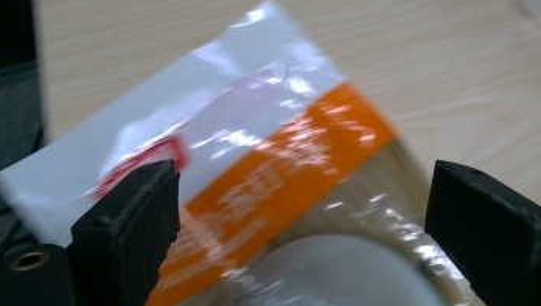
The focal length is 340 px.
The image puts the packet at pixel <269, 151> at a depth of 15.4 centimetres.
From the viewpoint, point <487, 36> is farther than point <442, 295> by approximately 11.9 centimetres.
Between point <115, 177> and point <454, 55>, the object deeper in the scene is point <454, 55>.
Between point <78, 56> and point <212, 118>, the lens is nearest to point <212, 118>.
A string stretched from point <212, 118> to point <454, 55> would measure 18.4 centimetres.
